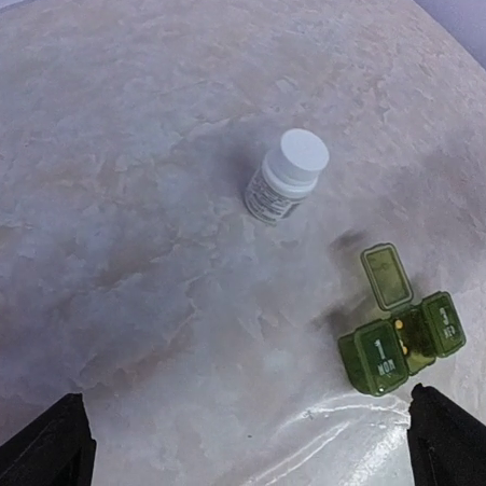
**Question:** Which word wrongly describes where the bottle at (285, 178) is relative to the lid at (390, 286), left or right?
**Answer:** right

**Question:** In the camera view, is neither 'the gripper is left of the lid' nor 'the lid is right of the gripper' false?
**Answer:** yes

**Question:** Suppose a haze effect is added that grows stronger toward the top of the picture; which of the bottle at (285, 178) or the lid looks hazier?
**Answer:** the bottle

